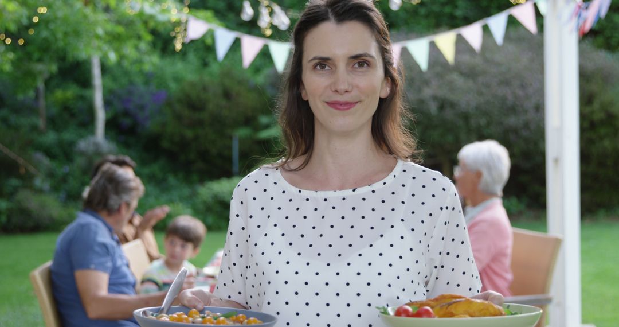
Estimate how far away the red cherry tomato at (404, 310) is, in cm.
137.5
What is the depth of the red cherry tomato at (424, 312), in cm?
135.4
